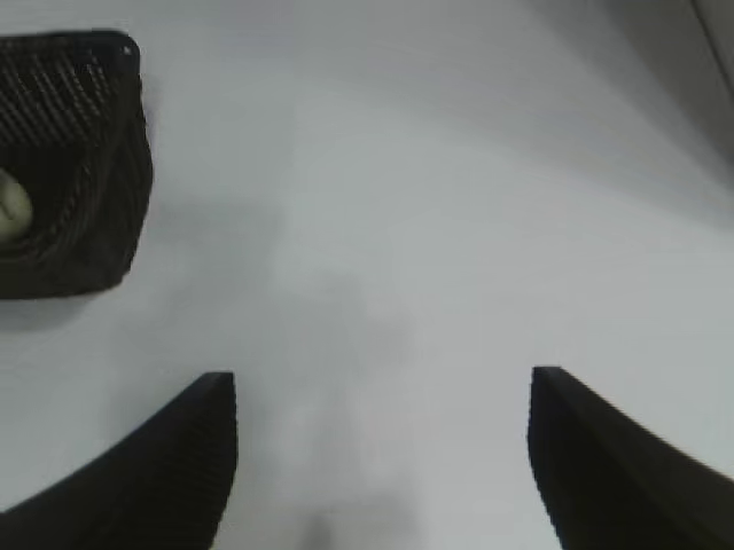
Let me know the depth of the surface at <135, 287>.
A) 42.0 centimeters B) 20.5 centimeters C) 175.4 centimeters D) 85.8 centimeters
A) 42.0 centimeters
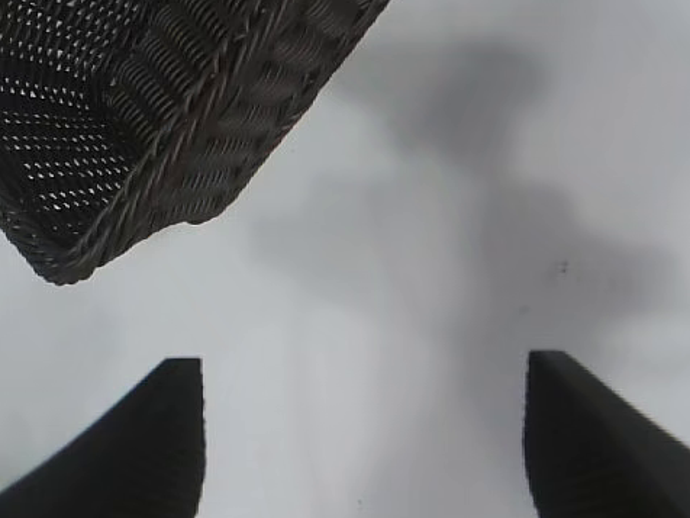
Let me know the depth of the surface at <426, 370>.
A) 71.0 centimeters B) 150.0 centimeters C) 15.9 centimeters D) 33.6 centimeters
D) 33.6 centimeters
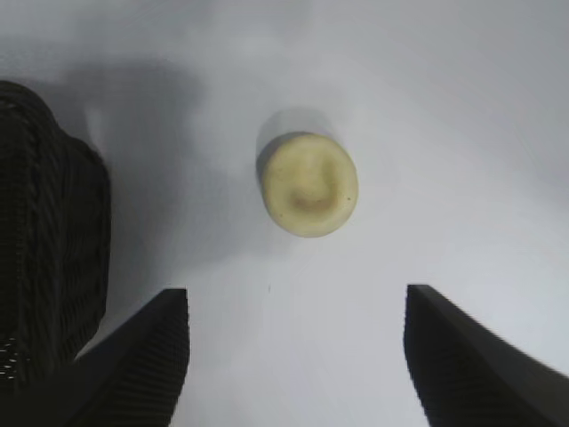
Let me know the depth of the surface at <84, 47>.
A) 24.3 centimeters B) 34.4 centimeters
B) 34.4 centimeters
